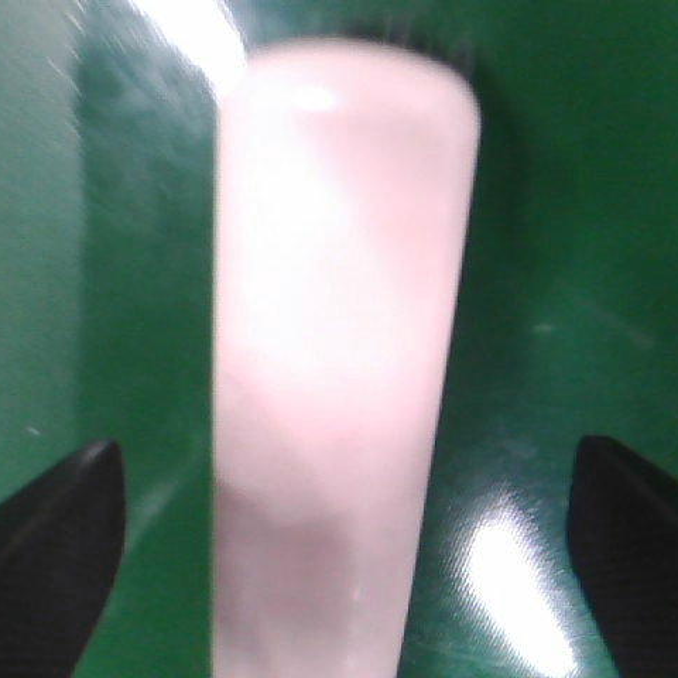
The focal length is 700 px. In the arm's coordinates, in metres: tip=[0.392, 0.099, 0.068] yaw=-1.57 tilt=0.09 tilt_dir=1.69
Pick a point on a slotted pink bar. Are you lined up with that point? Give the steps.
Slotted pink bar: at (349, 140)
Where the gripper would land: (349, 486)
Error right in the picture: about -0.001 m
Error up in the picture: about 0.059 m
Picture right, in the arm's axes = (cos(yaw), sin(yaw)) = (cos(-1.57), sin(-1.57)) = (0.001, -1.000)
Picture up, in the arm's axes = (-sin(yaw), cos(yaw)) = (1.000, 0.001)
Move = error right * picture right + error up * picture up = -0.001 * (0.001, -1.000) + 0.059 * (1.000, 0.001) = (0.059, 0.001) m
New position = tip + move = (0.392, 0.099) + (0.059, 0.001) = (0.451, 0.100) m
Distance to move = sqrt(0.059^2 + 0.001^2) = 0.059 m
Lined up (within 0.02 m)? 0.059 >= 0.02, so no
